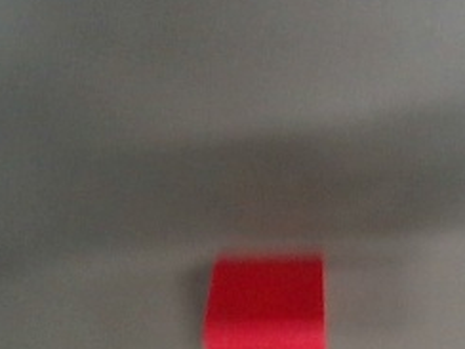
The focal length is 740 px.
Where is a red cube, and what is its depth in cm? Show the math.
Location: (265, 317)
Opposite edges: (204, 334), (324, 334)
Size in pixels = 324 - 204 = 120 px
Actual size ≈ 3.5 cm
Distance = focal length × actual size / size in pixels = 740 × 3.5 / 120 = 21.6 cm
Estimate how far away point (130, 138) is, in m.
0.216
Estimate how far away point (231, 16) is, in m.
0.196
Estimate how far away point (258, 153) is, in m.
0.219
